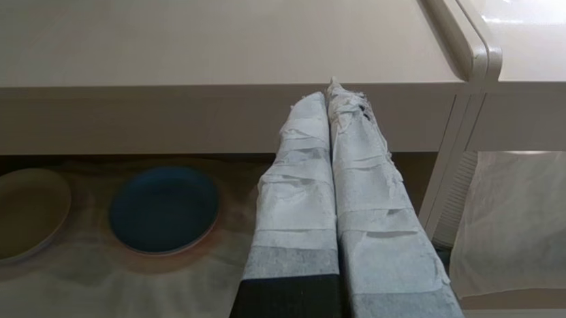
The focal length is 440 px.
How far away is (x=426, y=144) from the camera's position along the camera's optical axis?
442 millimetres

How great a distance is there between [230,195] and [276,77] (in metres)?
0.442

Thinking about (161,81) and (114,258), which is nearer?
(161,81)

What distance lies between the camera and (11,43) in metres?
0.438

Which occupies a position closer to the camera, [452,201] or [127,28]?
[127,28]

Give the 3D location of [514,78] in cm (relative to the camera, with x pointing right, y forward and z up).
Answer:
(20.8, 38.1, 7.2)

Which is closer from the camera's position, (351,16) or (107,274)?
(351,16)

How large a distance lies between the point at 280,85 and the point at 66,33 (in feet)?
0.800

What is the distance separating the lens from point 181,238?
728 mm

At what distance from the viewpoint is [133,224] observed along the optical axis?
748mm

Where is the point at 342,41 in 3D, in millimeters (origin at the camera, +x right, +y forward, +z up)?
(59, 429, 118)

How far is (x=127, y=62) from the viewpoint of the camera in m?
0.409

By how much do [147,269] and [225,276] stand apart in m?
0.122

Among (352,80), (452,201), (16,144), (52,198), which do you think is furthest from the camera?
(52,198)

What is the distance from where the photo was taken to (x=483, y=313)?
736 millimetres

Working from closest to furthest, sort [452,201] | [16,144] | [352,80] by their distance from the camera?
[352,80] < [16,144] < [452,201]

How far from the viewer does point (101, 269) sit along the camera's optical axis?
708mm

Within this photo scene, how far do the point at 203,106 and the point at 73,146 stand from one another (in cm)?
14.7

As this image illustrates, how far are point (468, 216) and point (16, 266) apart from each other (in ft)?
2.348

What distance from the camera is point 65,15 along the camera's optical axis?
18.85 inches

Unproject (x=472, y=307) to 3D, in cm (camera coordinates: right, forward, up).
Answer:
(31.1, 72.5, -24.2)

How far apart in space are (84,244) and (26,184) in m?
0.178

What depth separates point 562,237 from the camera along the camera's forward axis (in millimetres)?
720
